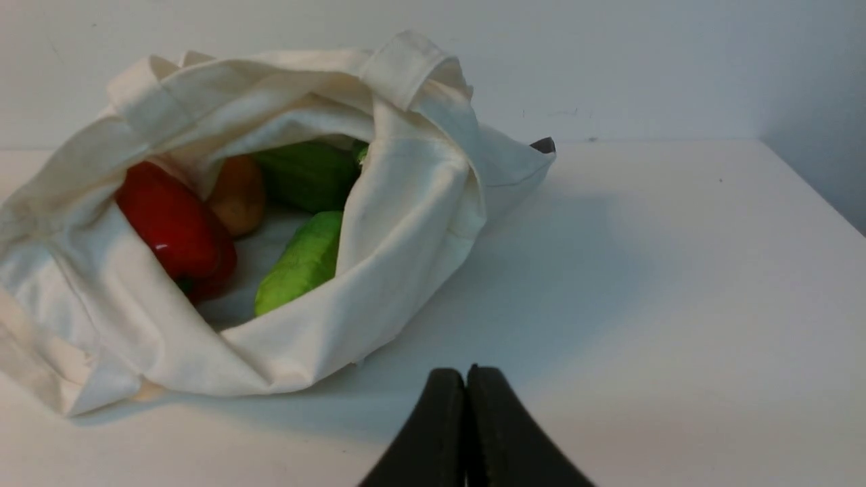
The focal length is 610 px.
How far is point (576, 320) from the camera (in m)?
0.365
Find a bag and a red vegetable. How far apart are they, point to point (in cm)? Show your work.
Bag: pixel (103, 329), depth ~ 28.6 cm
Red vegetable: pixel (176, 224), depth ~ 34.1 cm
Difference in the image plane ~ 5.2 cm
Depth difference = 34.1 - 28.6 = 5.5 cm
Distance = sqrt(difference in the image plane**2 + depth difference**2) = sqrt(5.2**2 + 5.5**2) = 7.6 cm
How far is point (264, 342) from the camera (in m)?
0.277
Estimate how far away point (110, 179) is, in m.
0.319
